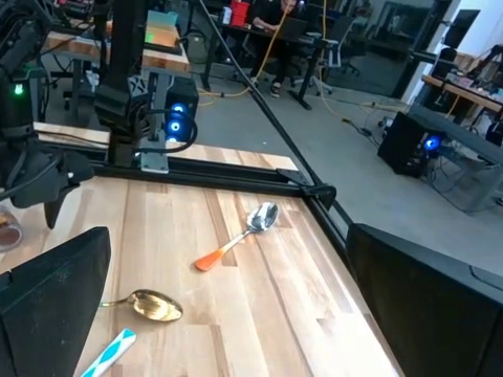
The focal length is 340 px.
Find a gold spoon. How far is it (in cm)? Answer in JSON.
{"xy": [154, 304], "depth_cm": 39.3}
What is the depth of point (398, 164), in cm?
335.5
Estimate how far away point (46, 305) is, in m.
0.071
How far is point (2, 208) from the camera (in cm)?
43.3
